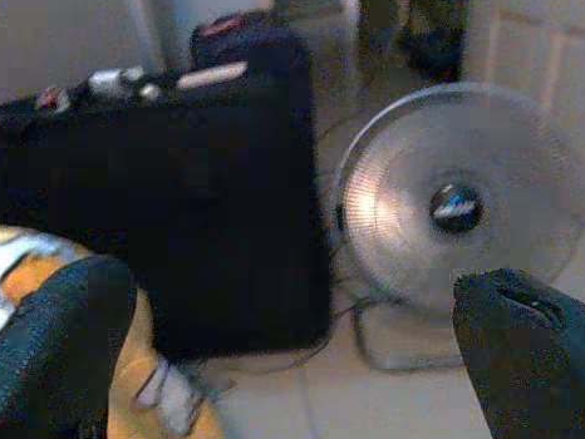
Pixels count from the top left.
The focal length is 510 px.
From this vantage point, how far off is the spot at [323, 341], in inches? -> 42.5 inches
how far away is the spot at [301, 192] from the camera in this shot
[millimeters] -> 885 millimeters
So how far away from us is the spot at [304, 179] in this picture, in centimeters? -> 88.0 centimeters
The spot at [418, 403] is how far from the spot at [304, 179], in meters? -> 0.452 meters
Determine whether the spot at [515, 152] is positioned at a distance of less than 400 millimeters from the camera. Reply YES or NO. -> NO
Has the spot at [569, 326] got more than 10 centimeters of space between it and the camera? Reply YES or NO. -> NO
